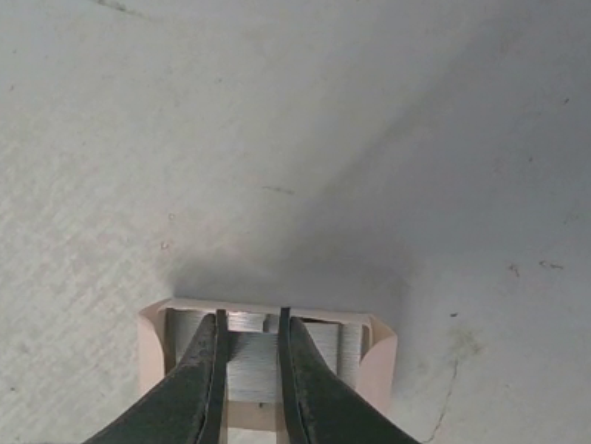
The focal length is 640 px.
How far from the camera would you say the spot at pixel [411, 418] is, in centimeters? 17.6 centimeters
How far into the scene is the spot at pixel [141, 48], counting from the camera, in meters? 0.155 meters
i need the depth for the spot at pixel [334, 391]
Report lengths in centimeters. 9.6 centimeters
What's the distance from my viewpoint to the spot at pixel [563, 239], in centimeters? 15.9 centimeters
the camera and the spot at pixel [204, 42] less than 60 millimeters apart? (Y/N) N
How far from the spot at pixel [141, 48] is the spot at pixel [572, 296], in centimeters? 12.4 centimeters
